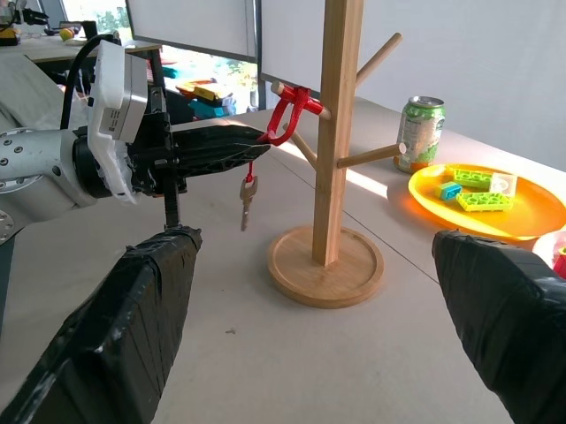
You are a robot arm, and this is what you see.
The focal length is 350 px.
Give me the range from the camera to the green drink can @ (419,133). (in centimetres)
53.6
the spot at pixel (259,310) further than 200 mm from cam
yep
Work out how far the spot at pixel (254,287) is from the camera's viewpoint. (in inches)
14.2
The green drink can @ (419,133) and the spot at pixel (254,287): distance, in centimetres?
36.0
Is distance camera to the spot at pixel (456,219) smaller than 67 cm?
yep
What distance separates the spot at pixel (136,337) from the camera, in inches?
2.4
